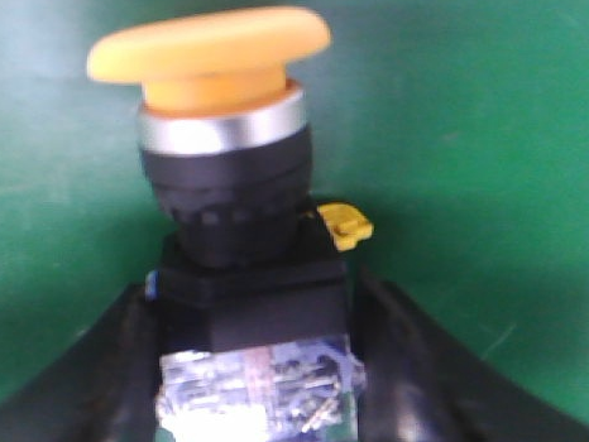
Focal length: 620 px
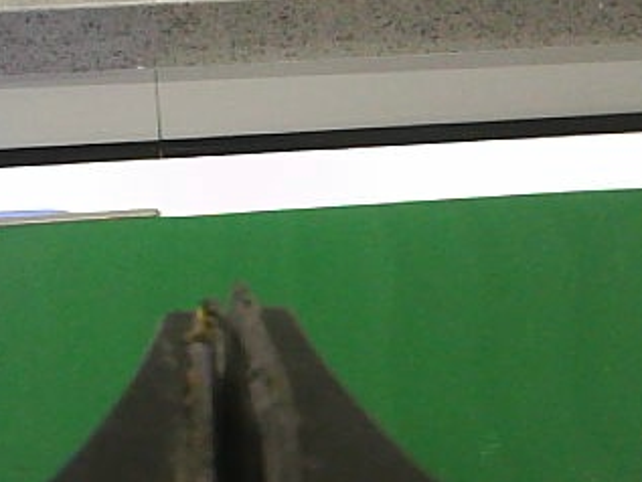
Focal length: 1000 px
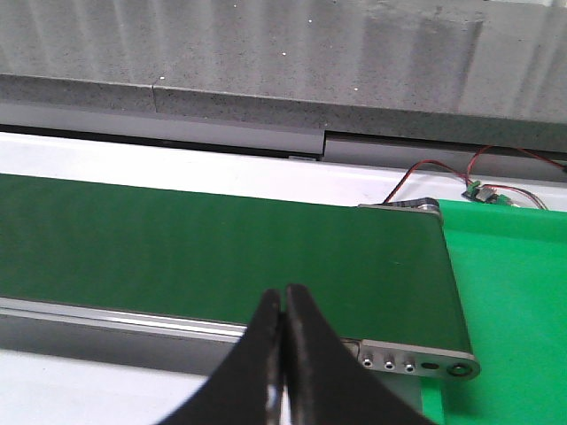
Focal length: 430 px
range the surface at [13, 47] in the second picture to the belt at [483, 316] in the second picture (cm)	31.5
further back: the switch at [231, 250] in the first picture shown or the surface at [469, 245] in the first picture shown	surface at [469, 245] in the first picture shown
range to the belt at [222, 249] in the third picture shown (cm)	35.1
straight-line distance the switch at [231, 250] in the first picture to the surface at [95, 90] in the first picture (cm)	4.5
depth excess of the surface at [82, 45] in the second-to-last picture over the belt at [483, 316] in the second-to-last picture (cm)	19.7
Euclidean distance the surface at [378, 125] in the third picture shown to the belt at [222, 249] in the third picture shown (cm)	25.5
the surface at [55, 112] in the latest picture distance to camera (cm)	56.1
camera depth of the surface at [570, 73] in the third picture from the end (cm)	13.4
